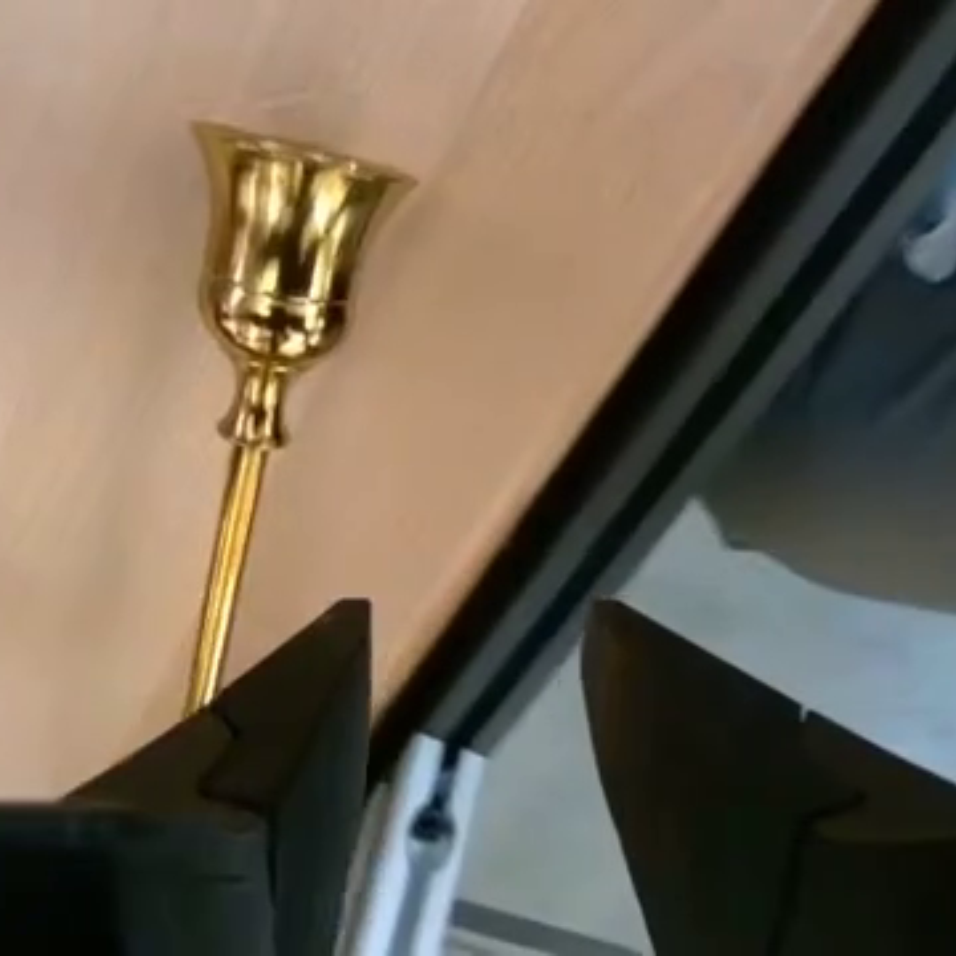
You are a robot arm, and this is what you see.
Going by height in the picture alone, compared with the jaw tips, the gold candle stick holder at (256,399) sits higher.
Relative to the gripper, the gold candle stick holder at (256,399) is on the left.
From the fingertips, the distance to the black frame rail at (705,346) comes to 8.7 cm.
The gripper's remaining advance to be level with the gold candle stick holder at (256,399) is 4.4 cm.
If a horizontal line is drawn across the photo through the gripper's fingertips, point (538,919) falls below it.
